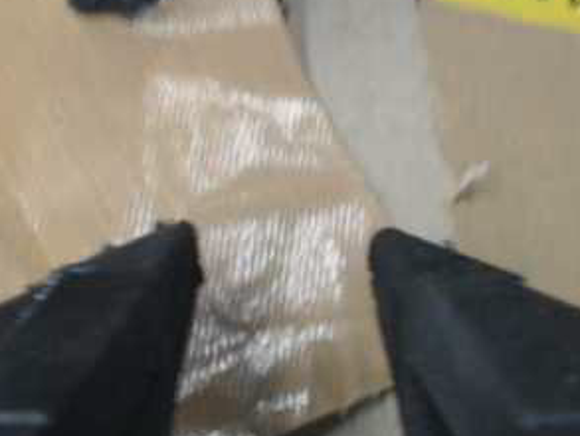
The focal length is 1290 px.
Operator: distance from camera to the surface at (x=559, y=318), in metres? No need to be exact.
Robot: 0.12 metres
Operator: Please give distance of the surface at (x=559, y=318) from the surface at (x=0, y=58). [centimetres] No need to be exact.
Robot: 11 centimetres
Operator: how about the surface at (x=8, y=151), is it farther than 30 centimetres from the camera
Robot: no
